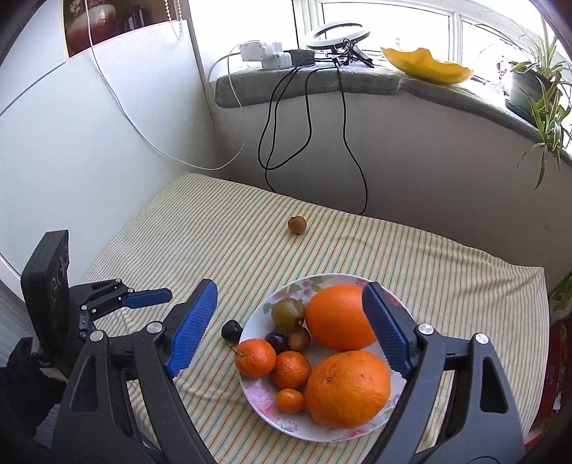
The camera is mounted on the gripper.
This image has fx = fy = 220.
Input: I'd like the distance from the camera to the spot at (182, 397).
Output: 0.169 metres.
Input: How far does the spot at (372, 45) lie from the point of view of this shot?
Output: 0.535 metres.
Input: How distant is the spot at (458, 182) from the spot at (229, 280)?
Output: 0.433 metres.
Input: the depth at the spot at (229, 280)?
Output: 0.279 metres.
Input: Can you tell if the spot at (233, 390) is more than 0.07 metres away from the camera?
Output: Yep.
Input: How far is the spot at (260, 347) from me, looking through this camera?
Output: 0.163 metres.
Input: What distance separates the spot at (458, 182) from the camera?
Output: 0.321 metres.
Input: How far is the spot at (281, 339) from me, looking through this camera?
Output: 0.186 metres.
